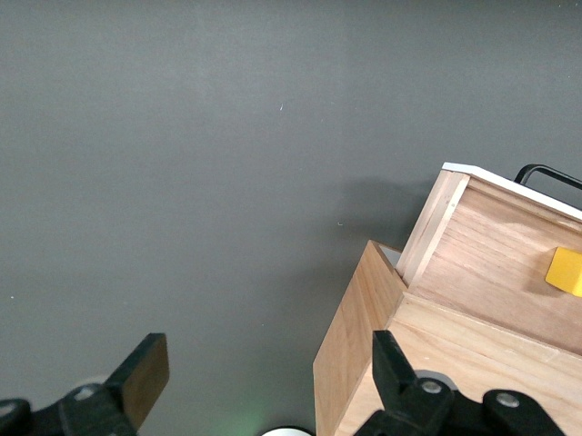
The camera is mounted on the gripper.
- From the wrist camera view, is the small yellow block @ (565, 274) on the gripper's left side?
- No
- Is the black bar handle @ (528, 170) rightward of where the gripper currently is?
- Yes
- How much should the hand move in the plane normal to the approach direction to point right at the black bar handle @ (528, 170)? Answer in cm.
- 28.0 cm to the right; 10.0 cm up
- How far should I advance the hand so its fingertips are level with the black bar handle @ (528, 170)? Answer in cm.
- 24.8 cm
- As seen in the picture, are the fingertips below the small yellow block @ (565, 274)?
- Yes
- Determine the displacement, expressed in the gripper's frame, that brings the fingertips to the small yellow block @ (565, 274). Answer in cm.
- 33.9 cm to the right; 2.5 cm down; 25.8 cm forward
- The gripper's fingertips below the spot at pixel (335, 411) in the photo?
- No
